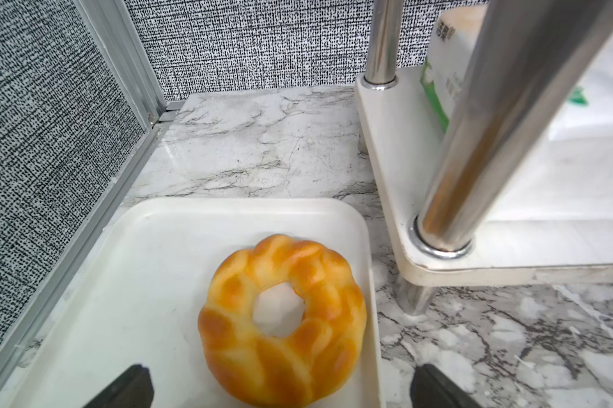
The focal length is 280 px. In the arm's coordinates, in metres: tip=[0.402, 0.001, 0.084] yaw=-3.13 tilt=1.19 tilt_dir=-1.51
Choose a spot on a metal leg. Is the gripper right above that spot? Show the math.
Metal leg: pixel (413, 295)
Going straight down, the gripper lands at: (287, 407)
Gap right in the picture ≈ 0.077 m
Gap up in the picture ≈ 0.052 m
Picture right, in the arm's axes = (cos(yaw), sin(yaw)) = (cos(-3.13), sin(-3.13)) = (-1.000, -0.012)
Picture up, in the arm's axes = (-sin(yaw), cos(yaw)) = (0.012, -1.000)
Move = gap right × picture right + gap up × picture up = 0.077 × (-1.000, -0.012) + 0.052 × (0.012, -1.000) = (-0.076, -0.053) m
Goal = tip + move = (0.402, 0.001) + (-0.076, -0.053) = (0.326, -0.052) m
Length of the move = √((-0.076)² + (-0.053)²) = 0.093 m
Lined up (within 0.02 m)? 0.093 ≥ 0.02, so no
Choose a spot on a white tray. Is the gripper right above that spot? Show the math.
White tray: pixel (125, 323)
Going straight down, the gripper lands at: (287, 407)
Gap right in the picture ≈ -0.117 m
Gap up in the picture ≈ 0.053 m
Picture right, in the arm's axes = (cos(yaw), sin(yaw)) = (cos(-3.13), sin(-3.13)) = (-1.000, -0.012)
Picture up, in the arm's axes = (-sin(yaw), cos(yaw)) = (0.012, -1.000)
Move = gap right × picture right + gap up × picture up = -0.117 × (-1.000, -0.012) + 0.053 × (0.012, -1.000) = (0.118, -0.052) m
Goal = tip + move = (0.402, 0.001) + (0.118, -0.052) = (0.520, -0.051) m
Length of the move = √(0.118² + (-0.052)²) = 0.129 m
Lined up (within 0.02 m)? 0.129 ≥ 0.02, so no
